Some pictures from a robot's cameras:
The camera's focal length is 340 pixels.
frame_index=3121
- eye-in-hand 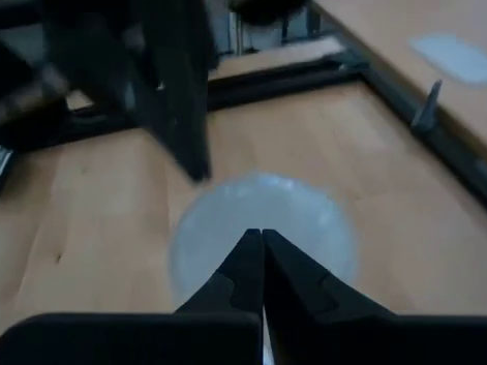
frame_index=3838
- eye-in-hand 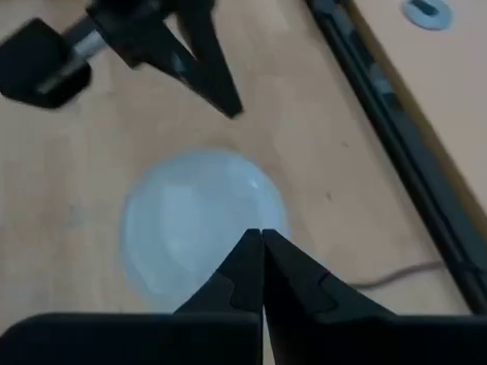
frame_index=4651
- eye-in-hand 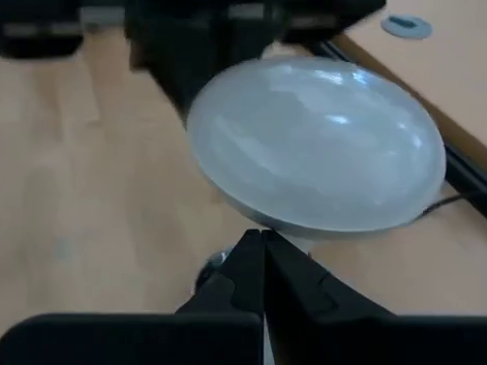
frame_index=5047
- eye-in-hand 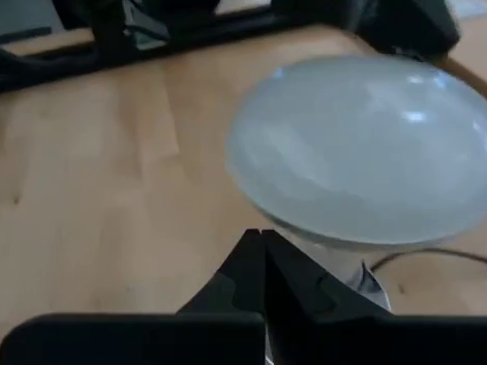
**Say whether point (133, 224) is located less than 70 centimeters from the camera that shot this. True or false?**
True

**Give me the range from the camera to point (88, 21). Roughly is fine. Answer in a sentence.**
Seen from the camera, point (88, 21) lies at a depth of 47 centimeters.

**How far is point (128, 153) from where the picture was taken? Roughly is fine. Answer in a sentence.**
From where the picture was taken, point (128, 153) is about 37 centimeters away.

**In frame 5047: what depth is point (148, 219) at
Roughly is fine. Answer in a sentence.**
The z-distance from the camera to point (148, 219) is 31 centimeters.

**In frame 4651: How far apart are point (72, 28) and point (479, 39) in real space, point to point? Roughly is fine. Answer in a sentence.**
A straight line from point (72, 28) to point (479, 39) would be 56 centimeters long.

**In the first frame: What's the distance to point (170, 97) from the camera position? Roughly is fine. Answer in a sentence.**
Point (170, 97) appears at a camera distance of 14 centimeters.

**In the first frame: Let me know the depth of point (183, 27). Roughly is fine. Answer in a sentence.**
The distance from the camera to point (183, 27) comes out to 15 centimeters.

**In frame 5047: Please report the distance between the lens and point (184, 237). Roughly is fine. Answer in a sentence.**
The z-distance from the camera to point (184, 237) is 29 centimeters.

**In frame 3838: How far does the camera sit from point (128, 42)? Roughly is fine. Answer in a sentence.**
The range from the camera to point (128, 42) is 18 centimeters.

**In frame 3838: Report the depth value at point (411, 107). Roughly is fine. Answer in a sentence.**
The depth of point (411, 107) is 44 centimeters.

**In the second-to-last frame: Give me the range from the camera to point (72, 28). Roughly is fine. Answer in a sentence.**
In camera coordinates, point (72, 28) has a depth of 15 centimeters.

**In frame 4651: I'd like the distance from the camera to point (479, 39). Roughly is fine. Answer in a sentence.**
As far as I can tell, point (479, 39) is 50 centimeters from the camera.

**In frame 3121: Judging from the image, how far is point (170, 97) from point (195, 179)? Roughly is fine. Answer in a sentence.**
The distance from point (170, 97) to point (195, 179) is 4 centimeters.

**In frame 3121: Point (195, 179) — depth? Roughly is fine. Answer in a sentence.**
Point (195, 179) appears at a camera distance of 14 centimeters.

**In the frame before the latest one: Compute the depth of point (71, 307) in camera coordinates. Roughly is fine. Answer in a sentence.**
The distance from the camera to point (71, 307) is 24 centimeters.

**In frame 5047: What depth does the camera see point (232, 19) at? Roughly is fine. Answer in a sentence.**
The camera is separated from point (232, 19) by 55 centimeters.

